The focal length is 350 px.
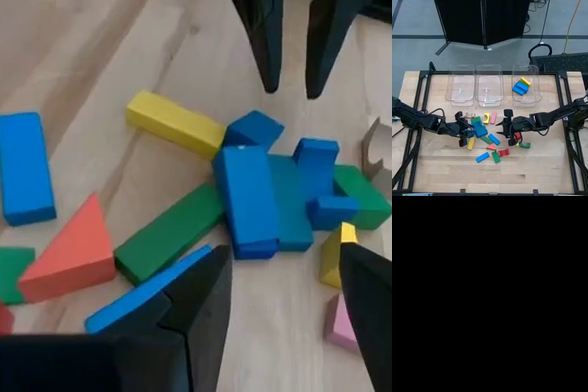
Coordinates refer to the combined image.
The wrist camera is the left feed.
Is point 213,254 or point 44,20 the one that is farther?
point 44,20

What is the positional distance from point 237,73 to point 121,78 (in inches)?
4.09

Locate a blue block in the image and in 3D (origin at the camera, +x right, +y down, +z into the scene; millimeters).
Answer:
(247, 202), at (32, 4, 214)

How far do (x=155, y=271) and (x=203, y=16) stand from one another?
0.286 m

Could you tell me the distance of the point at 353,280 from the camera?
85mm

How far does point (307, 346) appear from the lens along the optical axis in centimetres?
19.4

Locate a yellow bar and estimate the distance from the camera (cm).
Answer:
(174,120), 25.8 cm

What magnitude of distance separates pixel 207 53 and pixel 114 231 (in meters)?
0.203

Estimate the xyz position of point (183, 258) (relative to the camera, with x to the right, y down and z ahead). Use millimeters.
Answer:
(-6, 36, 206)

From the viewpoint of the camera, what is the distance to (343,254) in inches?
3.70

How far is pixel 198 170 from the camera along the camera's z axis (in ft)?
0.835

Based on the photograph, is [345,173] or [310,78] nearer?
[310,78]

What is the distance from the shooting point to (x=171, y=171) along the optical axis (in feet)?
0.822

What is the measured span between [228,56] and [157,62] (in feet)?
0.231

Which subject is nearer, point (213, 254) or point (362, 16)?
point (213, 254)

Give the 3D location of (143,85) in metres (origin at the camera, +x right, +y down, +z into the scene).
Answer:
(-0.041, -0.089, 0.296)

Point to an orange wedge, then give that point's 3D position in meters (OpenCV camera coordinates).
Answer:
[72,250], at (-0.058, 0.027, 0.181)

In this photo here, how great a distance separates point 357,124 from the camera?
311mm

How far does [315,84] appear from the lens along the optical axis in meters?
0.200

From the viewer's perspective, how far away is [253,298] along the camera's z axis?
0.676ft
